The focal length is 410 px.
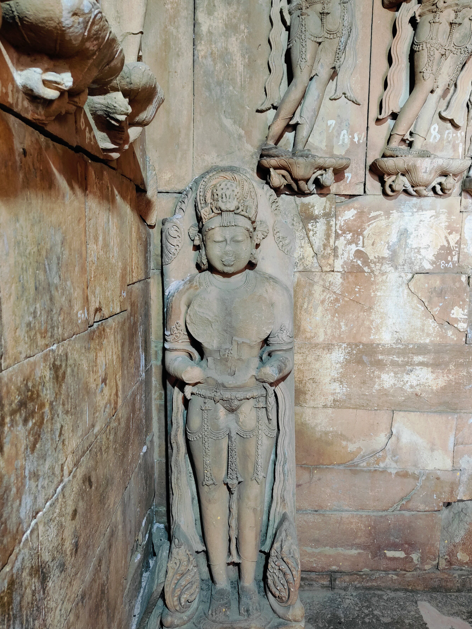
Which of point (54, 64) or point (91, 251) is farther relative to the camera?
point (91, 251)

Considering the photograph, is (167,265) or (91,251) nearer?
(91,251)

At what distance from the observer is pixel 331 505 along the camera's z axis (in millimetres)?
3381

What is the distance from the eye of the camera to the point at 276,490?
9.47 ft

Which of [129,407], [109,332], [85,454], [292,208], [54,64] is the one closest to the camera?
[54,64]

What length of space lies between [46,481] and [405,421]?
2.76m

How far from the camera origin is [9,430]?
1285 millimetres

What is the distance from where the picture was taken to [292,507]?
2.91 m

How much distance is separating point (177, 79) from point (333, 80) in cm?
117

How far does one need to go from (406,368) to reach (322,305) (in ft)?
2.79

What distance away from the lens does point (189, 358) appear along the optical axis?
9.55 ft

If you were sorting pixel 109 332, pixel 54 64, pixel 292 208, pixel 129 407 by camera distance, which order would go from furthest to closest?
pixel 292 208 → pixel 129 407 → pixel 109 332 → pixel 54 64

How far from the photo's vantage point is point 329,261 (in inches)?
127

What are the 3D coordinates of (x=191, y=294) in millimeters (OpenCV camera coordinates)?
(-307, -141, 2851)

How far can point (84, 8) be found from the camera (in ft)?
3.68

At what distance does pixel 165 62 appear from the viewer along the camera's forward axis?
3.09 meters

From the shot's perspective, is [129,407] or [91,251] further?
[129,407]

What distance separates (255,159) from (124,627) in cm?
332

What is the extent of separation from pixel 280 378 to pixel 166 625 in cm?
180

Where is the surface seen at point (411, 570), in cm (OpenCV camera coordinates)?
(150, 220, 340)

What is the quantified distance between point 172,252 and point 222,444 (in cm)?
144

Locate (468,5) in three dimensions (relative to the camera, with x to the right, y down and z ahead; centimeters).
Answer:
(160, -213, 282)

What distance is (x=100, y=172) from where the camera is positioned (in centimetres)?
214
